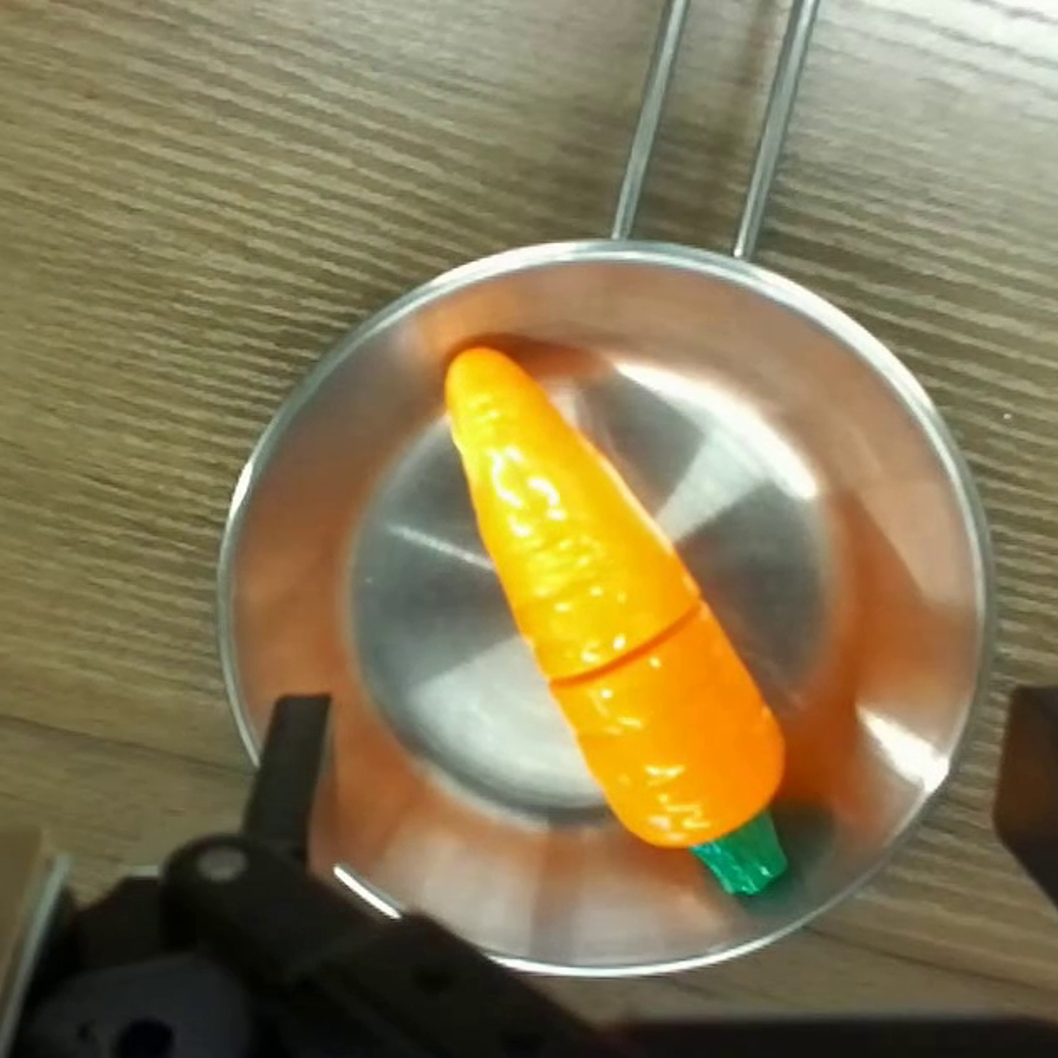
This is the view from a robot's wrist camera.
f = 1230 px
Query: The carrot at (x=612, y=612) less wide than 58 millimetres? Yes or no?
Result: yes
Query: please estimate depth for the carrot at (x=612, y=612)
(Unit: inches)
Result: 8 inches
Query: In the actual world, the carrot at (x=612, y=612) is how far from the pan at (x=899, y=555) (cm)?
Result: 6 centimetres
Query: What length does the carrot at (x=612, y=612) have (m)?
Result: 0.12 metres
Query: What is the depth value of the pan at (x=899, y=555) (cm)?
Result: 22 centimetres
